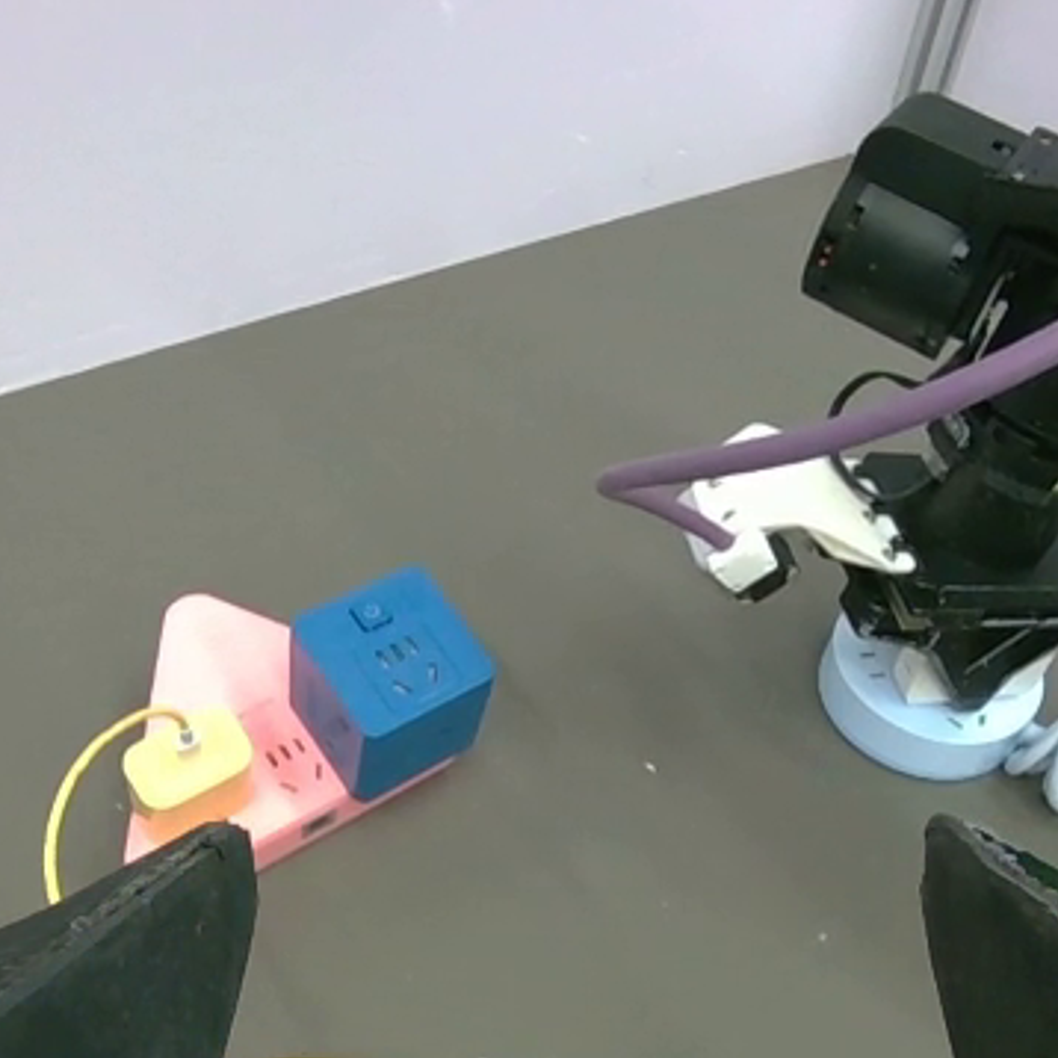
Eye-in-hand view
Input: Wiping the photo from its left edge toward its right edge, which gets reached sooner, the yellow plug or the blue cube near [394, 681]?
A: the yellow plug B: the blue cube
Output: A
Input: Filling the blank in 'the blue cube near [394, 681] is to the ___ of the yellow plug', which word makes it false, right or left?
A: left B: right
Output: A
Input: Cutting the print down the middle and keeping only the left piece, would you still have most of the pink block near [223, 654]?
A: yes B: no
Output: A
